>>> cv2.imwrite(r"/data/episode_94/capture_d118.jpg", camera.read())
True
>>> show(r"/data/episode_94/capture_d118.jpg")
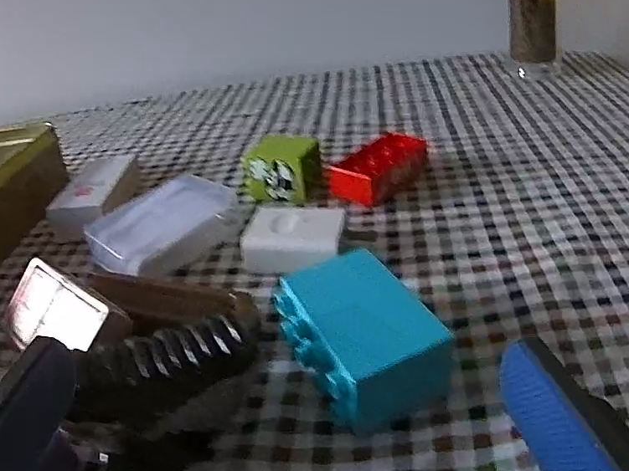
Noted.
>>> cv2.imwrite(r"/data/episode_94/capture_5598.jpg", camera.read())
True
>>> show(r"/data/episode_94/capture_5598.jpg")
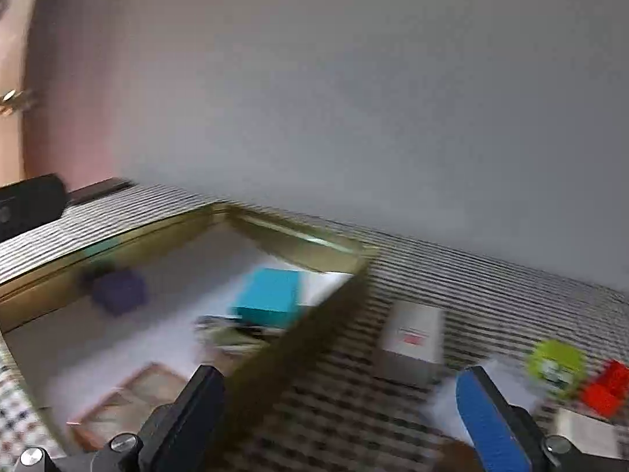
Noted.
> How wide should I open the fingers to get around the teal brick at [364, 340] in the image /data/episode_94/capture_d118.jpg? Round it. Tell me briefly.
Looks like 5 centimetres.
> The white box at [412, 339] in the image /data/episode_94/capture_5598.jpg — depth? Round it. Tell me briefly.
25 centimetres or so.
